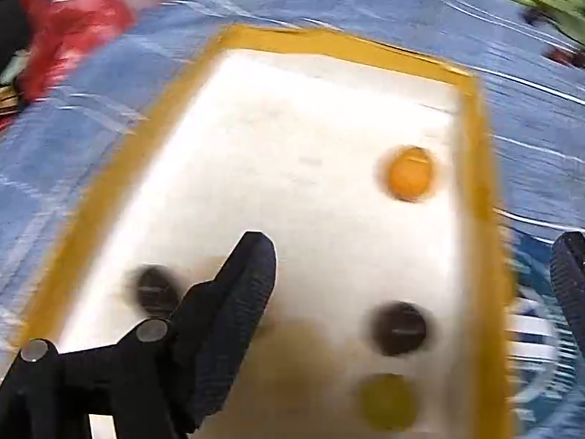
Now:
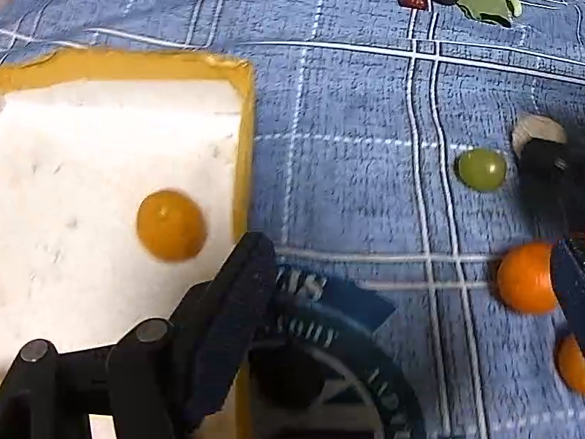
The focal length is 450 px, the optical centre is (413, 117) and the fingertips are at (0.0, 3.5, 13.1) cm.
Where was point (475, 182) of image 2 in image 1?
out of view
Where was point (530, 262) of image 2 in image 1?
out of view
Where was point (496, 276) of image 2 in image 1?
out of view
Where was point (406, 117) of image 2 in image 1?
[563, 139]
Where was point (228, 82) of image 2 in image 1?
[455, 86]
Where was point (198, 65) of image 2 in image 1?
[434, 68]
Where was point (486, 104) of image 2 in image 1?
out of view
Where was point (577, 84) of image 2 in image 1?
out of view
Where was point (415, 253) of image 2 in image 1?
[573, 226]
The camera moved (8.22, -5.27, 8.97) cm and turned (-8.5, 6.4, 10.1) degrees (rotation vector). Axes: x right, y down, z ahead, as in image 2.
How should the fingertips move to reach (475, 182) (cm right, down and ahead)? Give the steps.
Same point in image 1: out of view, so can't triangulate
Depth ≈ 23.8 cm
Right of the camera = (x − centre x) × depth / focal length = (475 − 413) × 23.8 / 450 = 3.3 cm
Down from the camera = (y − centre y) × depth / focal length = (182 − 117) × 23.8 / 450 = 3.4 cm
From the fingertips = (right, down, depth) − fingertips = (3.3, 3.4, 23.8) − (0.0, 3.5, 13.1) = (3.3, -0.1, 10.7) cm
Between the fingers? no
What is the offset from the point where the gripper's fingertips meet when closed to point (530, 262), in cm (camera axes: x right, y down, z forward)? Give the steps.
Same point in image 1: out of view, so can't triangulate
Depth ≈ 18.8 cm
Right of the camera ≈ 5.2 cm
Down from the camera ≈ 6.4 cm
From the fingertips = (right, down, depth) − fingertips = (5.2, 6.4, 18.8) − (0.0, 3.5, 13.1) = (5.2, 2.9, 5.7) cm
Between the fingers? no
